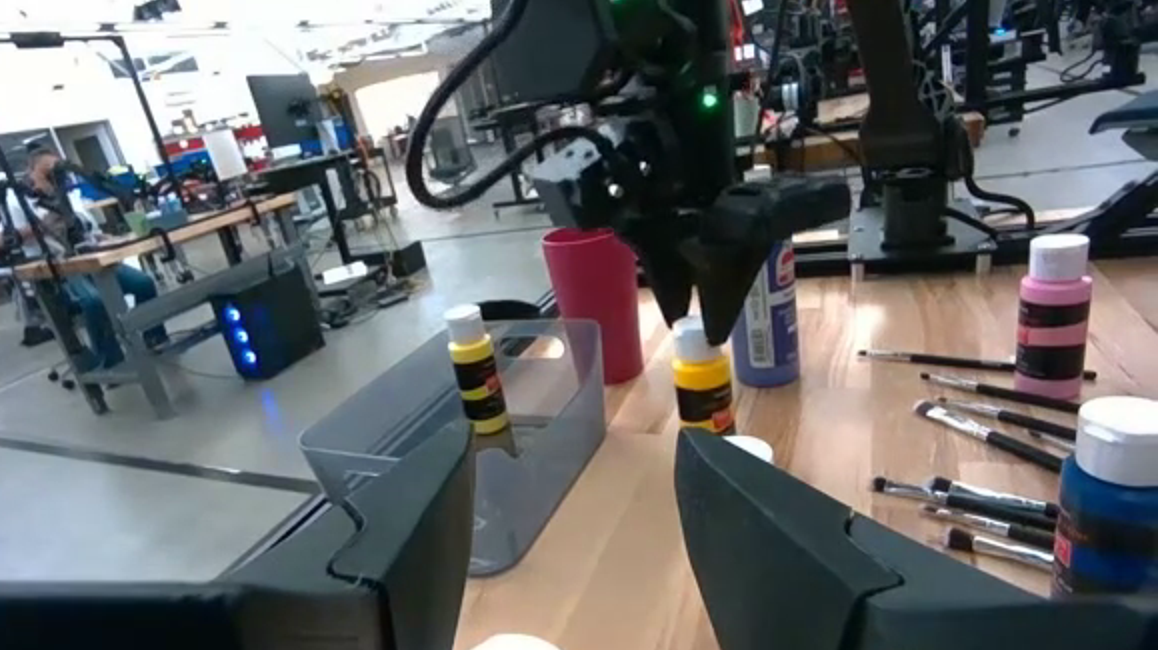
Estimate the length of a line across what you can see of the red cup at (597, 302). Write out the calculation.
Physical span ≈ 6.5 cm
Edge pixels: (561, 313), (637, 292)
Apparent span = √((637 − 561)² + (313 − 292)²) = 79 px
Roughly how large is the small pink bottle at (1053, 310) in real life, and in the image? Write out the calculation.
Physical span ≈ 10.2 cm
Edge pixels: (1048, 396), (1059, 235)
Apparent span = √((1059 − 1048)² + (396 − 235)²) = 161 px
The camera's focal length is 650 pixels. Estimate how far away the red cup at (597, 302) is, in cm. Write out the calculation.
Depth = focal length × physical span ÷ apparent span = 650 × 6.5 ÷ 79 = 53.5 cm
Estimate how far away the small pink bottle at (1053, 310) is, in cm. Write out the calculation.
Depth = focal length × physical span ÷ apparent span = 650 × 10.2 ÷ 161 = 41.2 cm
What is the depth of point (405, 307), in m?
4.122
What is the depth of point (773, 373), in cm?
49.6
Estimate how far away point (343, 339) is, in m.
3.772
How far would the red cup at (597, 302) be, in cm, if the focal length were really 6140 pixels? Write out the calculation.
Depth = focal length × physical span ÷ apparent span = 6140 × 6.5 ÷ 79 = 505.2 cm
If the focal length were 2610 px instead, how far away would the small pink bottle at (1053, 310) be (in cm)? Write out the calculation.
Depth = focal length × physical span ÷ apparent span = 2610 × 10.2 ÷ 161 = 165.4 cm
